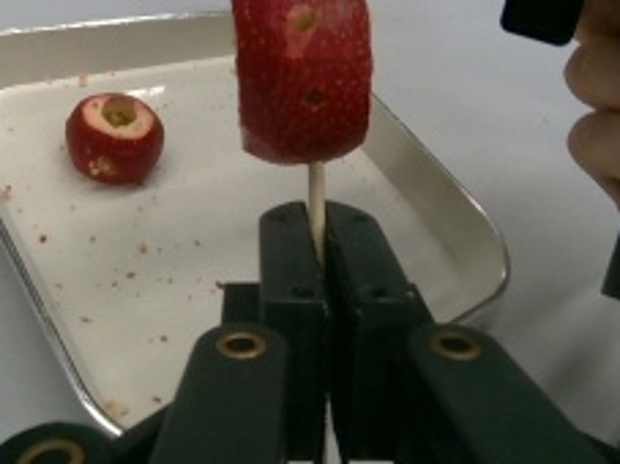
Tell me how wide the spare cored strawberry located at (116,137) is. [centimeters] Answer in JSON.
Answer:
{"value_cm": 2.8}
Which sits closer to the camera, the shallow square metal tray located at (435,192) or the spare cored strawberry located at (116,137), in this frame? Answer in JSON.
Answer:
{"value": "spare cored strawberry"}
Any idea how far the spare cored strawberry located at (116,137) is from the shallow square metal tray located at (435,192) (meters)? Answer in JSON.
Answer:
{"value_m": 0.117}
